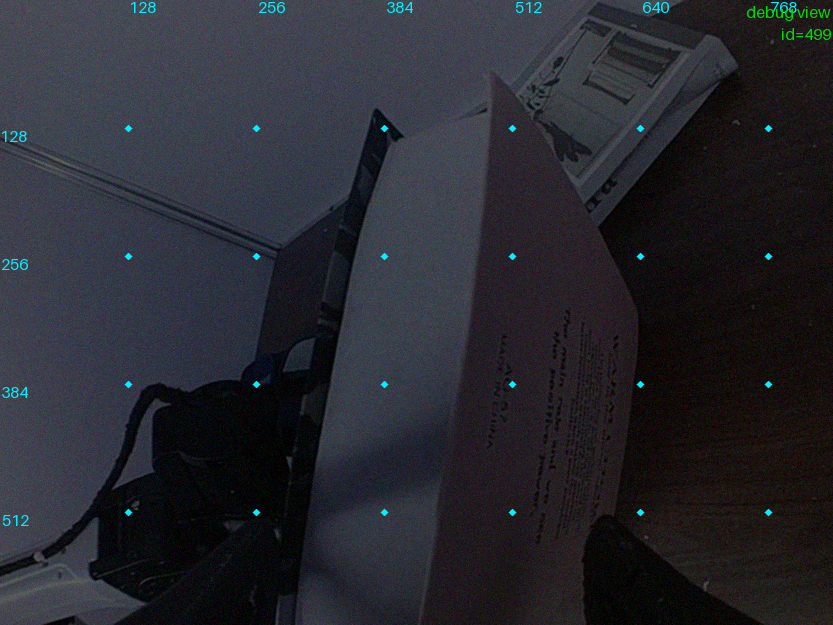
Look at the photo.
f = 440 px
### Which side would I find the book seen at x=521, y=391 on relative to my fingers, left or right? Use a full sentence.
With the gripper as reference, the book seen at x=521, y=391 sits to the right.

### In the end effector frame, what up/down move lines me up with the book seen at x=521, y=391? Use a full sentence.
Measured in the wrist cam image, the book seen at x=521, y=391's vertical distance from the end effector's aim line is 1.5 cm up.

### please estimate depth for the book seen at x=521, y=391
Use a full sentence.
In camera coordinates, the book seen at x=521, y=391 has a depth of 12.5 cm.

